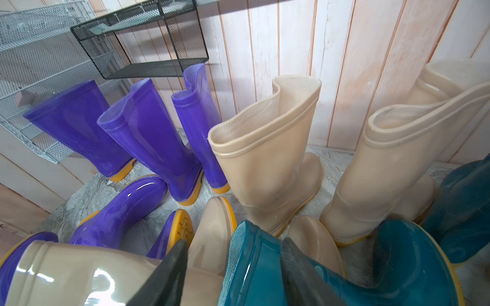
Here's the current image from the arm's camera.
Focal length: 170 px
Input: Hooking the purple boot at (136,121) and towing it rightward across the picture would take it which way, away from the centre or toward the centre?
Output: toward the centre
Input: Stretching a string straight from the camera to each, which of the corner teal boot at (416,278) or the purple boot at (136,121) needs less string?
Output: the corner teal boot
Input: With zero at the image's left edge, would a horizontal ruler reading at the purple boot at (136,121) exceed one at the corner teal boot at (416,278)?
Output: no
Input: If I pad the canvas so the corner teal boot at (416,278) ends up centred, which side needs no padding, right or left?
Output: left
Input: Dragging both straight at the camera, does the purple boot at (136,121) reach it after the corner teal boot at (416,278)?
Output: yes
